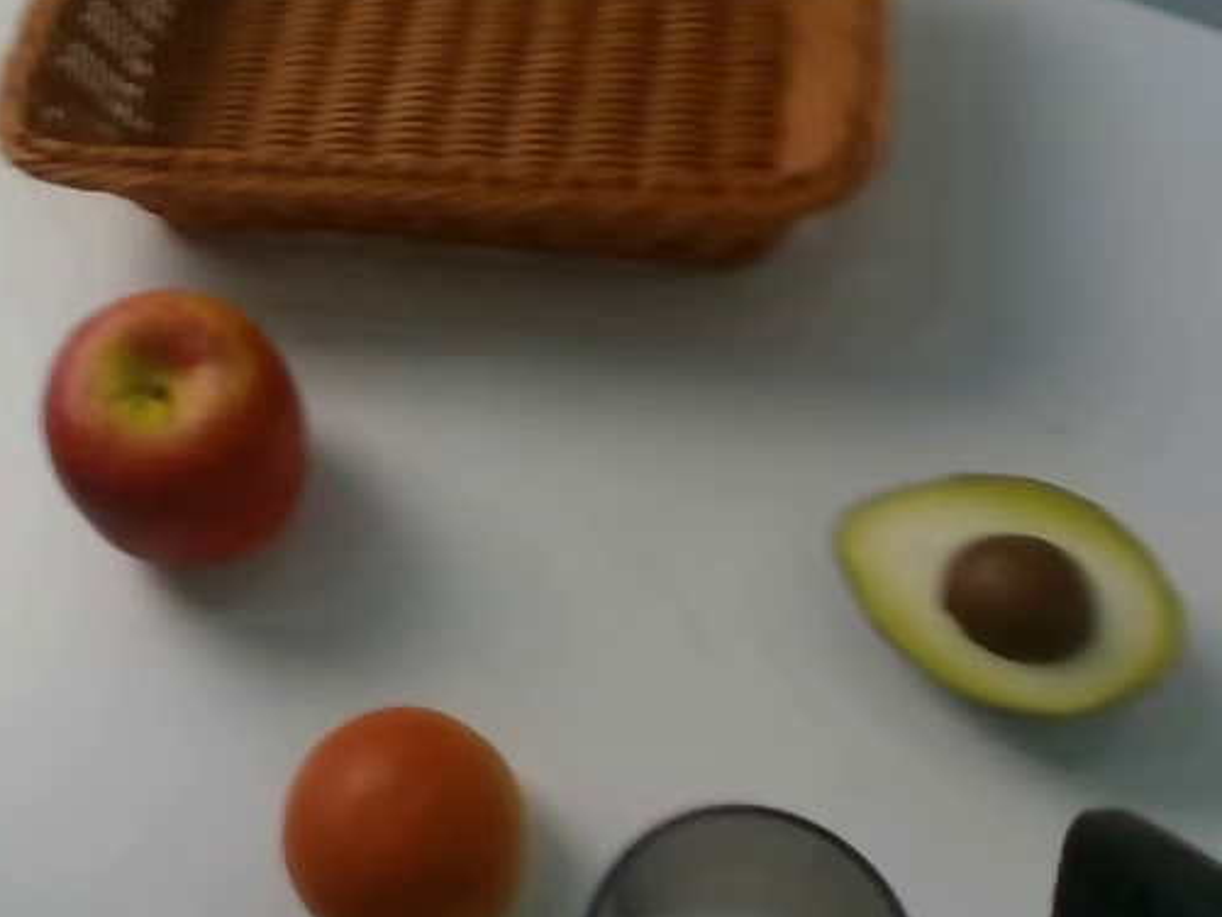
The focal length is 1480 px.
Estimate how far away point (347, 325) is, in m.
0.51
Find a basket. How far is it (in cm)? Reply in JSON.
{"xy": [442, 59], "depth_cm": 55.2}
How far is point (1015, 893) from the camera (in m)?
0.40
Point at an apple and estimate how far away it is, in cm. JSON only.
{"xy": [176, 428], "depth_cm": 40.5}
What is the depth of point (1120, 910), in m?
0.11
